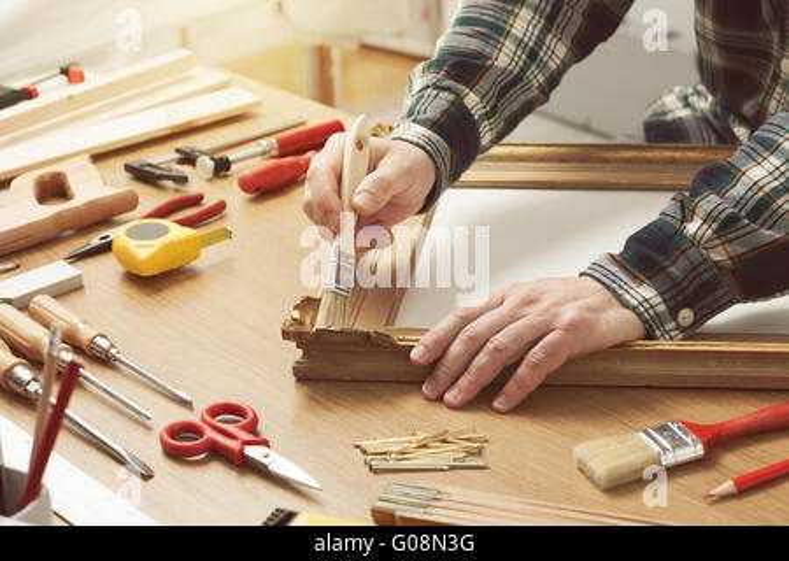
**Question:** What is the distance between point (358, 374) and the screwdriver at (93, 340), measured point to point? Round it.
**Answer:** 0.2 m

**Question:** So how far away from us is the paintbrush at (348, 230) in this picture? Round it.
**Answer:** 1.3 m

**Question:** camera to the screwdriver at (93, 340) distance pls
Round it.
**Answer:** 1.3 m

